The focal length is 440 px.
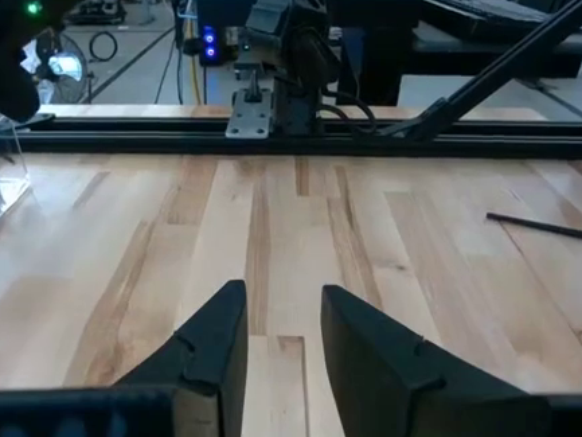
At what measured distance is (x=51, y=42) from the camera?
2.688 m

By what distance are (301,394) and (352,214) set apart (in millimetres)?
199

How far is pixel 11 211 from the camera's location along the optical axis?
0.390m

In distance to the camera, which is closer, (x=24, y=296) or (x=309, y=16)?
(x=24, y=296)

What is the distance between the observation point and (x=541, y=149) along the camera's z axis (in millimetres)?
519

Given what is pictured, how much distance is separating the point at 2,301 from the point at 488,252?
37.6 cm

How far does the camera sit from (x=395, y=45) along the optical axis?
0.770 m

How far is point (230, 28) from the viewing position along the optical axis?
76.4cm

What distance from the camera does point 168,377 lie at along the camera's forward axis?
60 millimetres

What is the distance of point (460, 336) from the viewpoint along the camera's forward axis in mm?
289

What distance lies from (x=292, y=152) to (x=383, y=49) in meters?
0.377

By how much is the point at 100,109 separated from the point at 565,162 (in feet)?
1.954

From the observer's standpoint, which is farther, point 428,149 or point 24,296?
point 428,149

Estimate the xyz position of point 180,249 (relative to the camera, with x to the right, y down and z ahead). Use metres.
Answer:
(-0.092, 0.026, 0.353)

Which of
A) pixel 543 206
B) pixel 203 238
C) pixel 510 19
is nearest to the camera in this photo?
pixel 203 238

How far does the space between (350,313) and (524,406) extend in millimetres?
47

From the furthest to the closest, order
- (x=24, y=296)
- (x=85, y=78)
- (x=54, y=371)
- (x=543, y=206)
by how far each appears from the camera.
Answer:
(x=85, y=78) > (x=543, y=206) > (x=24, y=296) > (x=54, y=371)

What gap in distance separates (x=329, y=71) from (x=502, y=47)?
16.38 inches

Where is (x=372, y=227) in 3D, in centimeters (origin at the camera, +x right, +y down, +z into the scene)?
(7.0, 0.8, 39.0)

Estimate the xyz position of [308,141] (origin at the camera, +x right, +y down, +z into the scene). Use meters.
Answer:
(0.019, -0.088, 0.506)

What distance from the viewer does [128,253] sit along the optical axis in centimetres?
34.4

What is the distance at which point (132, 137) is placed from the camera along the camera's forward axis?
0.500 meters

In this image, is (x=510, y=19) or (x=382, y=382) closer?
(x=382, y=382)
